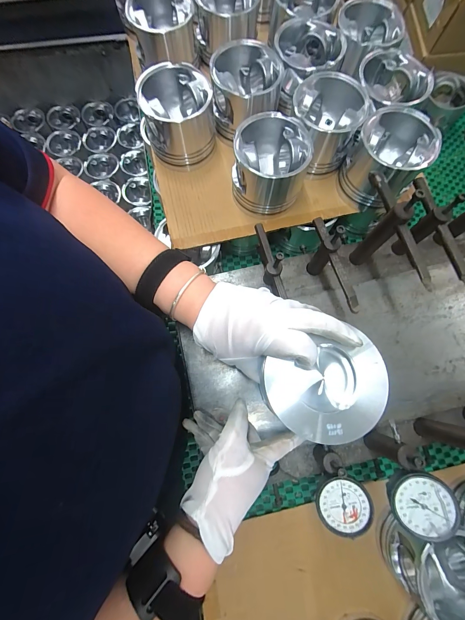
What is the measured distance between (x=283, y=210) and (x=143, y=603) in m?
0.48

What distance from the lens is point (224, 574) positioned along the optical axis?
1.334 feet

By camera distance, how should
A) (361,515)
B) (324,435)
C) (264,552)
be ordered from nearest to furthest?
(324,435) → (361,515) → (264,552)

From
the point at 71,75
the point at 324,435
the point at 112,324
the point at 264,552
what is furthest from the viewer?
the point at 71,75

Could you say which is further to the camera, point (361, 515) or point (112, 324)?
point (361, 515)

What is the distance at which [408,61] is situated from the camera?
42.6cm

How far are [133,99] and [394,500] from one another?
1319mm

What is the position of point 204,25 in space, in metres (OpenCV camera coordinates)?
(-0.051, -0.511, 0.477)

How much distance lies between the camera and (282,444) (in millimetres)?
284

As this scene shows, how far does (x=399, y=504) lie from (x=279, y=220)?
1.315 feet

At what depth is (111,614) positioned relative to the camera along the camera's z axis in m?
0.20

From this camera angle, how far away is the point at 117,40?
0.83 m

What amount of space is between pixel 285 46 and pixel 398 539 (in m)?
0.81

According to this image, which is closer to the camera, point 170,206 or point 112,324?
point 112,324

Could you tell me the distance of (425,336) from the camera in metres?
0.35

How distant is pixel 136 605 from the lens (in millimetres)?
201

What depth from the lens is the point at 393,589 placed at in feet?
1.32

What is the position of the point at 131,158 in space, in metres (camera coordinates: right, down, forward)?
(-0.358, -0.538, 0.940)

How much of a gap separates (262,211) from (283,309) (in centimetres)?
24.2

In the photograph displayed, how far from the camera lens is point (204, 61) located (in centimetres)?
52.2

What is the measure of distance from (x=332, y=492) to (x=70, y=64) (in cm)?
134.4

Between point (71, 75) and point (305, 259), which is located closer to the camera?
point (305, 259)

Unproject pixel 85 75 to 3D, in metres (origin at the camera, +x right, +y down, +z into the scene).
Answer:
(-0.505, -0.809, 0.916)
